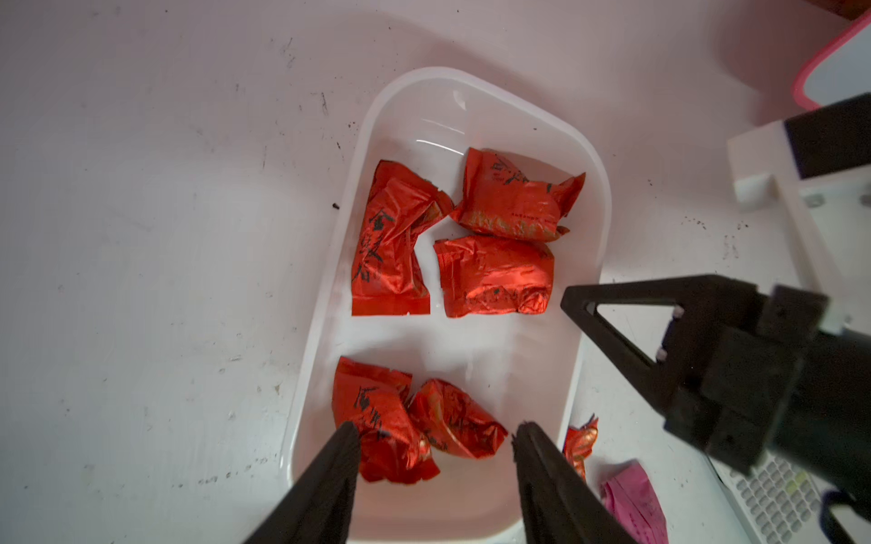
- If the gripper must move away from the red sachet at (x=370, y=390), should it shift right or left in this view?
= right
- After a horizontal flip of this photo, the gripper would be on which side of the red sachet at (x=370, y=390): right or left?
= left
